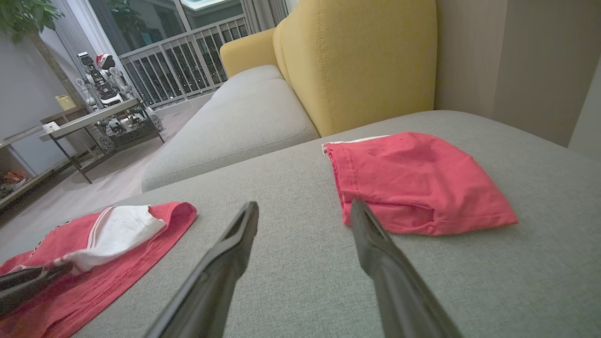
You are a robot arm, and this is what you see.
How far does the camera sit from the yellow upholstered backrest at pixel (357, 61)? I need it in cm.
The yellow upholstered backrest at pixel (357, 61) sits about 52.7 cm away.
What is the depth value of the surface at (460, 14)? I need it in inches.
18.3 in or so.
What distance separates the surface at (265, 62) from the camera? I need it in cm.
About 258.9 cm.
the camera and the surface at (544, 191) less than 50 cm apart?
yes
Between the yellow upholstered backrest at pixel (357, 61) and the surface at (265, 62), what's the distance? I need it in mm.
~2407 mm
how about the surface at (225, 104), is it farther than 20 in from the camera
yes
